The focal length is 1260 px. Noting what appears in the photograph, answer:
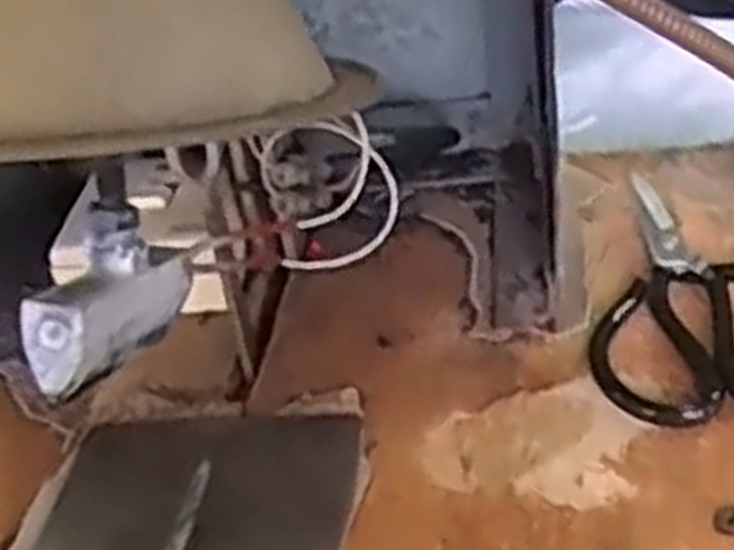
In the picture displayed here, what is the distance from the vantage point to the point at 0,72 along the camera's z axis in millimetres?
419

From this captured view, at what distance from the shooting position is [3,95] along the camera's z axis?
42.1 centimetres

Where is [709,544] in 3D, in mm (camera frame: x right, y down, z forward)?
(130, 103, 473)

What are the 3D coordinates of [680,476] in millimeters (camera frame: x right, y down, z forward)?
(128, 82, 508)

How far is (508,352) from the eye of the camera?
0.589 meters

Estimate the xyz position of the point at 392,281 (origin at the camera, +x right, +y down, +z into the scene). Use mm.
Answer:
(14, 3, 648)

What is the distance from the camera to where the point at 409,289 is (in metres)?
0.638

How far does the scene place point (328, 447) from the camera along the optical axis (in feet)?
1.808

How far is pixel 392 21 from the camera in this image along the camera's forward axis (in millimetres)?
704

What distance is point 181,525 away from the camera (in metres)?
0.526

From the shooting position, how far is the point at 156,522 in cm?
52.7

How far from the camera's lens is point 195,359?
637mm

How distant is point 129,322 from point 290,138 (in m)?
0.239
